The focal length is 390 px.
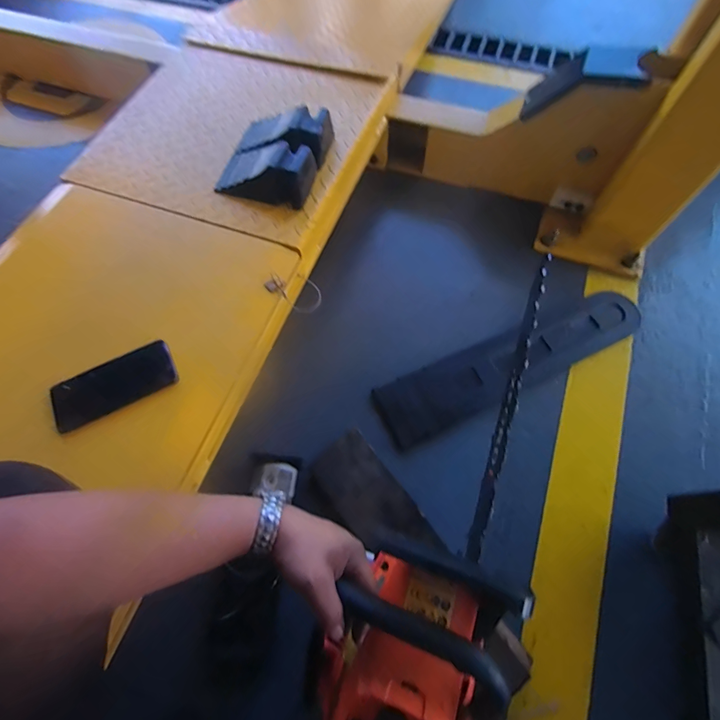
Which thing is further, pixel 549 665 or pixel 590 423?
pixel 590 423

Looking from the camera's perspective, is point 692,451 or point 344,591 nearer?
point 344,591

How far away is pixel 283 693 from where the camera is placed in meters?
0.527

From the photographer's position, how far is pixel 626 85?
2.088 feet

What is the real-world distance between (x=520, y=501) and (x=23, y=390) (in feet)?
2.633

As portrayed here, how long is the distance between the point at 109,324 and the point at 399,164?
73.2 centimetres

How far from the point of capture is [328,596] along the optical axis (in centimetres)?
35.0

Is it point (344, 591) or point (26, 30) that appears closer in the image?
point (344, 591)

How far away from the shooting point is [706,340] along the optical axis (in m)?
0.751

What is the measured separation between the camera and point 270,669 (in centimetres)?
54.5

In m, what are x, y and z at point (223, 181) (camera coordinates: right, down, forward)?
(-0.242, -0.317, 0.691)

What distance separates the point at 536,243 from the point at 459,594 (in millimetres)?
728

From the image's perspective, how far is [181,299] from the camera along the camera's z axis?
2.244ft

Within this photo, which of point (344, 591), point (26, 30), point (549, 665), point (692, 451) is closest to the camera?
point (344, 591)

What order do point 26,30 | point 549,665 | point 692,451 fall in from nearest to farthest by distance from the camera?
point 549,665 < point 692,451 < point 26,30

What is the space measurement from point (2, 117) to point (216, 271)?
98.1 cm

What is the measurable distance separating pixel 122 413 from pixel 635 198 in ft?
3.114

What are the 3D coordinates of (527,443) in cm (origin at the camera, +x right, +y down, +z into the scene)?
(28.5, 14.3, 66.4)

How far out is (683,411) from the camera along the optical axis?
70.6 centimetres

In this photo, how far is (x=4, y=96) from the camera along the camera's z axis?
1131 mm

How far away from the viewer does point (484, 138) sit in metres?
0.826

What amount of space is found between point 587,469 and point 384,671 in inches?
17.94

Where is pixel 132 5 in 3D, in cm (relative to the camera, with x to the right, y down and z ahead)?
(-80.4, -125.1, 137.4)
